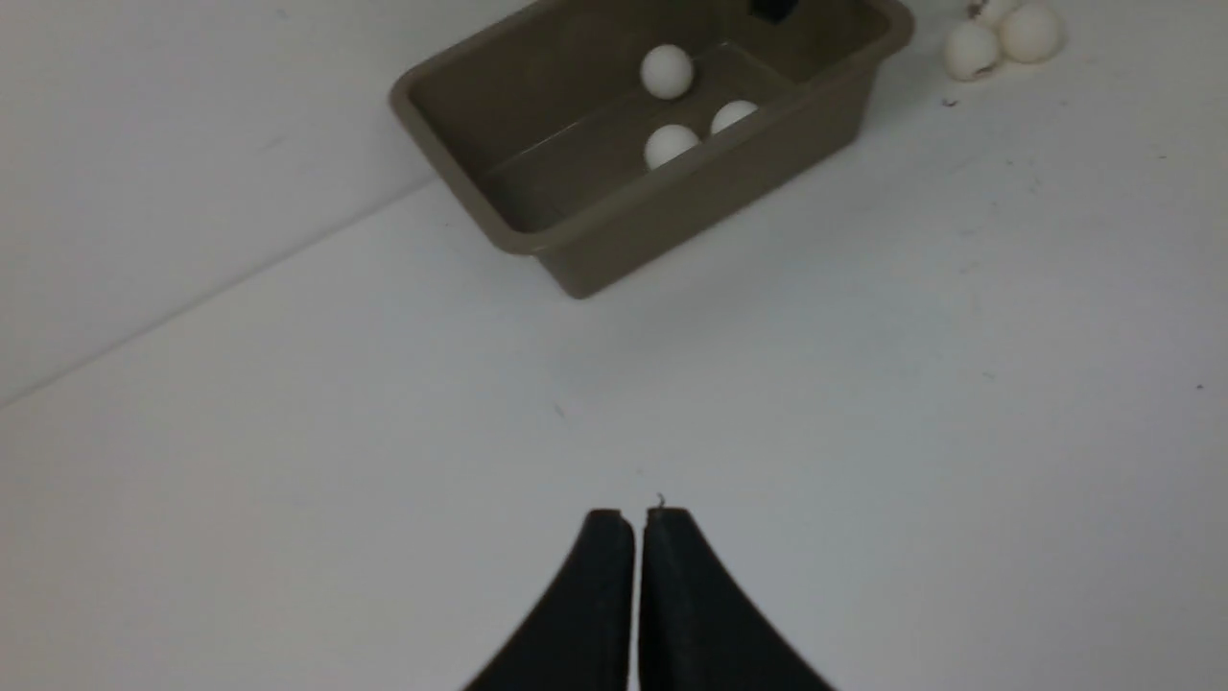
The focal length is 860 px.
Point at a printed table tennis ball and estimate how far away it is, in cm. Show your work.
Location: (667, 70)
Edges: (667, 44), (667, 99)
Size in the image = 99 - 44 = 55 px
True size ≈ 3.9 cm
Distance from the camera = focal length * true size / size in the image = 860 * 3.9 / 55 = 61.0 cm
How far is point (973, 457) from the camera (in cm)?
45.0
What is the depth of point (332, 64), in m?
0.586
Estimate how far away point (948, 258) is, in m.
0.532
